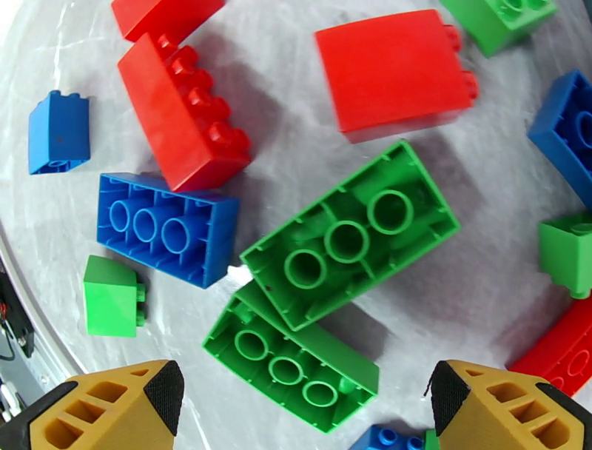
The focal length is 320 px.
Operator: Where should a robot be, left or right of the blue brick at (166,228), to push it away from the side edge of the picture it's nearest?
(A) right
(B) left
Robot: B
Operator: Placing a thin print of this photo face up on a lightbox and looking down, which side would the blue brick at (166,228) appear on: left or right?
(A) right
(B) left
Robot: B
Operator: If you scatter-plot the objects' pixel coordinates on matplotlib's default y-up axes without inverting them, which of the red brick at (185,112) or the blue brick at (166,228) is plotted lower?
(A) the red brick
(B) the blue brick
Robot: A
